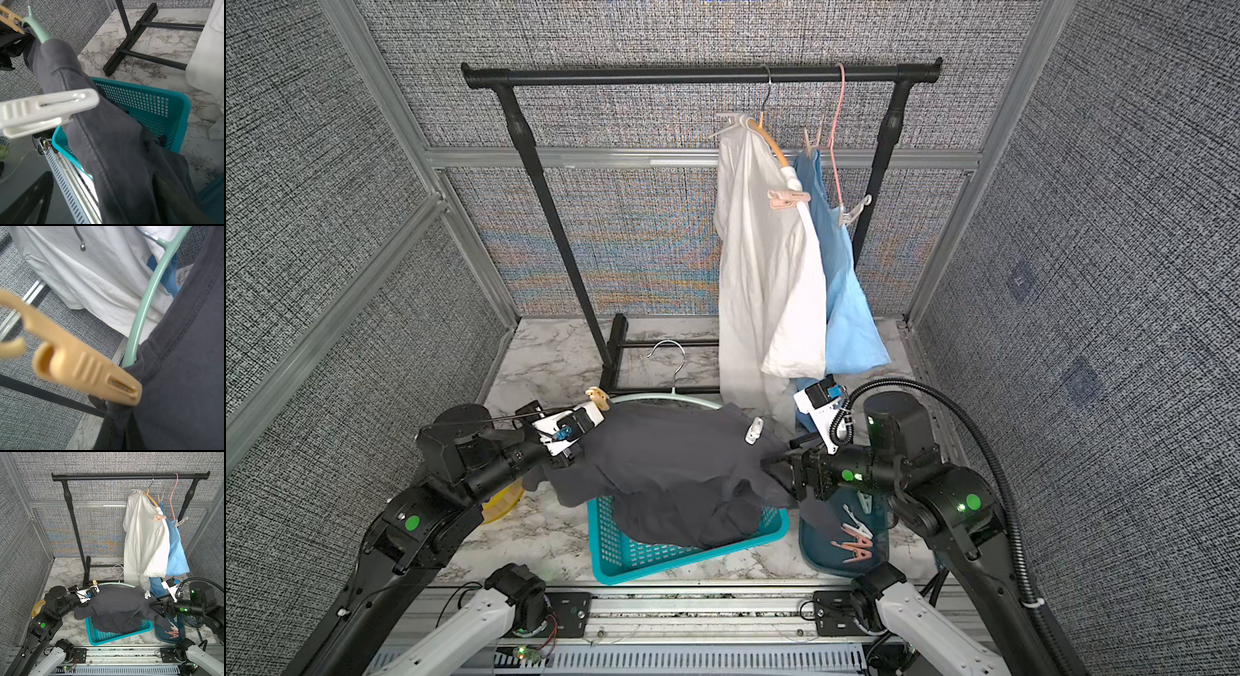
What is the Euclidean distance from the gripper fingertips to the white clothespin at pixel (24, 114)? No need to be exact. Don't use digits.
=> Three inches
